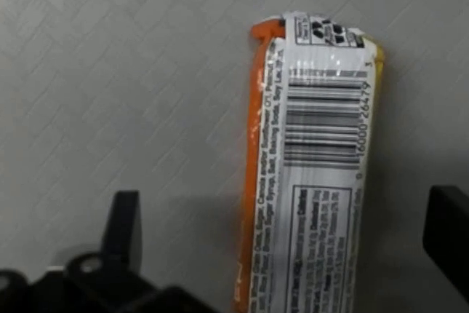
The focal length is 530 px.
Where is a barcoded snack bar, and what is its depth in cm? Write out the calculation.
Pixel: (315, 72)
Opposite edges: (246, 167), (365, 174)
Span in the image = sqrt((365 - 246)^2 + (174 - 167)^2) = 119 px
Actual span ≈ 3.9 cm
Distance from the camera = focal length * actual span / span in the image = 530 * 3.9 / 119 = 17.4 cm
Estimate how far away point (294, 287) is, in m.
0.181
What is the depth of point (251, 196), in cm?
18.2
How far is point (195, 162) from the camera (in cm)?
20.4
